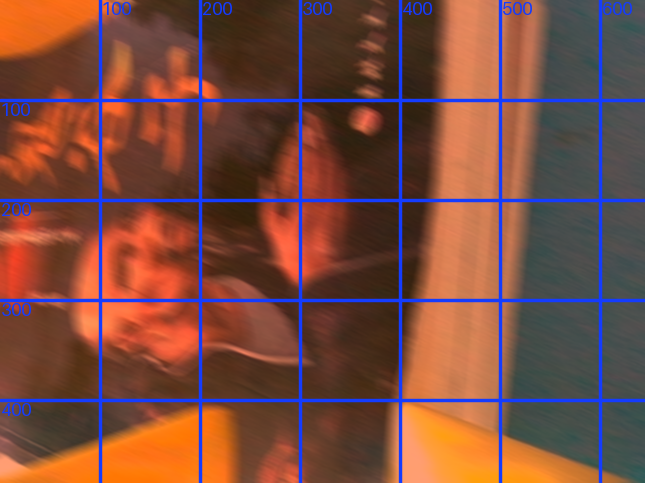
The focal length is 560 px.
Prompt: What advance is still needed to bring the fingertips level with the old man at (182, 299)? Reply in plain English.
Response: Only counting the approach direction, the old man at (182, 299) is forward of the fingertip plane by 41 millimeters.

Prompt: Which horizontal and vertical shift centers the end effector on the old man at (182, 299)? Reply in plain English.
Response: For a straight-on approach to the old man at (182, 299), shift the end effector 30 millimeters left and 0 millimeters up.

